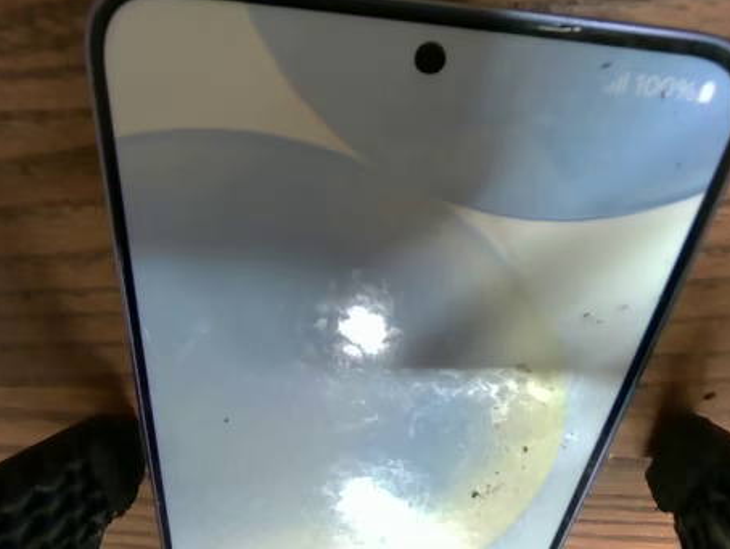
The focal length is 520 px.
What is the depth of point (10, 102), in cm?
6.7
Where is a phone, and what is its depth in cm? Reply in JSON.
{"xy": [418, 176], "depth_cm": 6.7}
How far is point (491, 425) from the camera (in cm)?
8.8
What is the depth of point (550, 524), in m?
0.101
